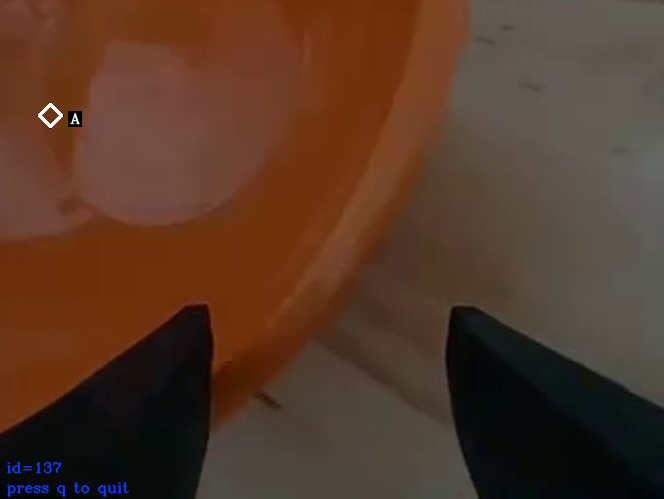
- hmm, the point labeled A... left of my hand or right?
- left
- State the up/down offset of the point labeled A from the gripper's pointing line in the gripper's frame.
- 1.2 centimeters up
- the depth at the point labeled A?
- 21.4 centimeters
